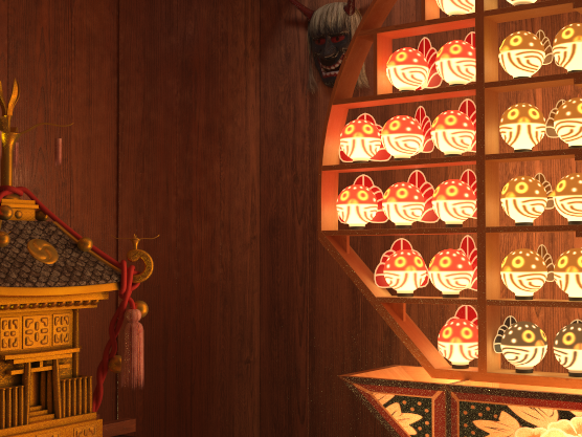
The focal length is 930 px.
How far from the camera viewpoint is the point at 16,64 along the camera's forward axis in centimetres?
316

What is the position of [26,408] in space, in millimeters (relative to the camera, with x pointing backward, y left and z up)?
(-2576, 710, -512)

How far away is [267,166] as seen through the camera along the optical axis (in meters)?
4.11

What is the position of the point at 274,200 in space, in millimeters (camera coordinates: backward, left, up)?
(-4077, 68, 78)

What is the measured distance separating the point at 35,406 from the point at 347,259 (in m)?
1.07

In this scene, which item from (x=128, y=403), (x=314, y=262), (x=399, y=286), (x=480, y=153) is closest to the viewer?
(x=480, y=153)

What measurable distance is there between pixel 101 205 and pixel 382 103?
3.60 feet

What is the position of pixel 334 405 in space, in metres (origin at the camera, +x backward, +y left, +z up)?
(-3.85, -0.18, -0.78)

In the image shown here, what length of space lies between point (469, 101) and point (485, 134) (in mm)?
207

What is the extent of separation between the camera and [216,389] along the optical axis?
3.87 meters

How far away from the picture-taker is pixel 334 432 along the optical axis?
3.84 meters

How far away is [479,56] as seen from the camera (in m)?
2.80

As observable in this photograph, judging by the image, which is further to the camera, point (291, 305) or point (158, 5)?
point (291, 305)

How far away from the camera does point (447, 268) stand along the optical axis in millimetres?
2830

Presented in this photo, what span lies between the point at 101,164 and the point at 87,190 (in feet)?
0.38

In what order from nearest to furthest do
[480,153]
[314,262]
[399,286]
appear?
[480,153], [399,286], [314,262]

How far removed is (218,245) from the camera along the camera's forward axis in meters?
3.90

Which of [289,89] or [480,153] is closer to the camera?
[480,153]

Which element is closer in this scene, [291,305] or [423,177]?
[423,177]

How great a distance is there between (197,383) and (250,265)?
1.88ft

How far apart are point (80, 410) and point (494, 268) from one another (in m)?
1.29

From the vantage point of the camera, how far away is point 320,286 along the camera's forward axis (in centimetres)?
391

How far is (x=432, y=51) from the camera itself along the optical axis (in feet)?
9.89
